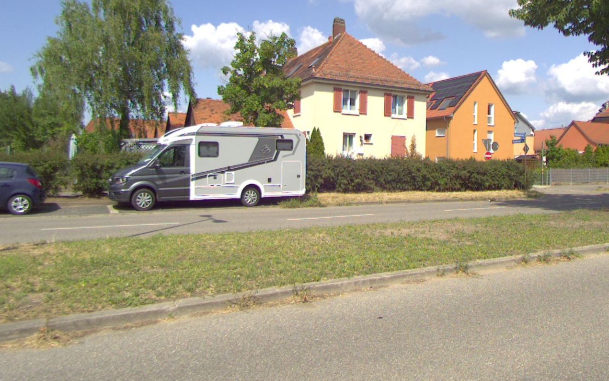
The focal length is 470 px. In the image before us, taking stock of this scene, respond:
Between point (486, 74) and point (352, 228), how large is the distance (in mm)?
46009

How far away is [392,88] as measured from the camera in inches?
1221

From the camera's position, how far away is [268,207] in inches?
630

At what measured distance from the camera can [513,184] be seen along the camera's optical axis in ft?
84.7

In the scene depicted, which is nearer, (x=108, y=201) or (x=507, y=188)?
(x=108, y=201)

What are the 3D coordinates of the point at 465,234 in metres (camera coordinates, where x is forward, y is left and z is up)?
(8.10, -2.80, -0.74)

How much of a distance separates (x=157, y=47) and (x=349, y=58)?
1213cm

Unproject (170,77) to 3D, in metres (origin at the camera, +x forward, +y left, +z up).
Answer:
(29.44, 8.22, 6.70)

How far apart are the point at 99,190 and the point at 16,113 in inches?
1223

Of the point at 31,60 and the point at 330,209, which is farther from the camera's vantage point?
the point at 31,60

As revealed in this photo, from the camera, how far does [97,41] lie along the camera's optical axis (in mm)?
25481

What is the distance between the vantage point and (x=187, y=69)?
3003 centimetres

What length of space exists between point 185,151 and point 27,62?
65.6 feet

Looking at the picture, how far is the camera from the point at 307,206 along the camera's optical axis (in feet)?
51.9

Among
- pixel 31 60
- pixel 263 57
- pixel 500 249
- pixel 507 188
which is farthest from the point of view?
pixel 31 60

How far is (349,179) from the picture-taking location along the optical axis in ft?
71.3

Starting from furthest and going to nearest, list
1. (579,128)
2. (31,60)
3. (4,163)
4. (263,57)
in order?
(579,128) > (31,60) > (263,57) > (4,163)

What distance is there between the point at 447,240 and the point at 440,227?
149 cm

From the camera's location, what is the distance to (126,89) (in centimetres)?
2987

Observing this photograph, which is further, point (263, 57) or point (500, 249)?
point (263, 57)

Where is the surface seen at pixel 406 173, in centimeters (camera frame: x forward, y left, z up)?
(2325, -511, 83)

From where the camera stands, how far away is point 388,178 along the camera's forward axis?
2257 cm

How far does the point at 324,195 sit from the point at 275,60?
6.05 m
